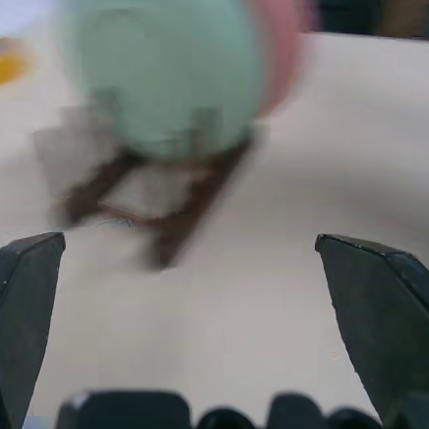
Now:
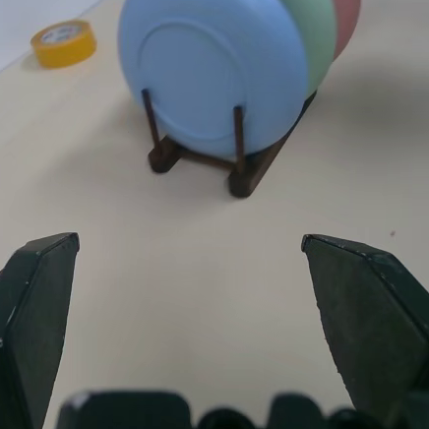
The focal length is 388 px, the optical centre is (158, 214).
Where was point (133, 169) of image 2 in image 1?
[39, 220]
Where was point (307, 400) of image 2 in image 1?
on the gripper
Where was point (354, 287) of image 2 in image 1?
on the gripper
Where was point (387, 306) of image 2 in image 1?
on the gripper
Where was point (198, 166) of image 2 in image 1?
[118, 221]
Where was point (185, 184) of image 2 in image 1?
[99, 244]
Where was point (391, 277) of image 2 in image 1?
on the gripper
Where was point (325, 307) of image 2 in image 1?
on the gripper
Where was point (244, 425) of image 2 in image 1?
on the gripper
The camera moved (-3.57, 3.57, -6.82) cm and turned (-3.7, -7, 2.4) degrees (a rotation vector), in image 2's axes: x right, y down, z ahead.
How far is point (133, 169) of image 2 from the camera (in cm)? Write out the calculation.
In image 1: (39, 220)
Lens distortion: small
Without the rotation = (39, 220) rotated by (3.7, 7, -2.4) degrees = (89, 199)
Shift in x = 89 − 133 = -44 px
Pixels from centre = 89 − 158 = -69 px
Depth = (focal length × move right − pixels from centre × move ahead) ÷ shift = (388 × (-3.57) − (-69) × (-6.82)) ÷ (-44) = (-1385.16 − 470.58) ÷ (-44) = -1855.74 ÷ (-44) = 42.2 cm
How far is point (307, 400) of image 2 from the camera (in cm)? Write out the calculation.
In image 1: it moves with the camera, so can't triangulate
Estimated depth ≈ 5.6 cm
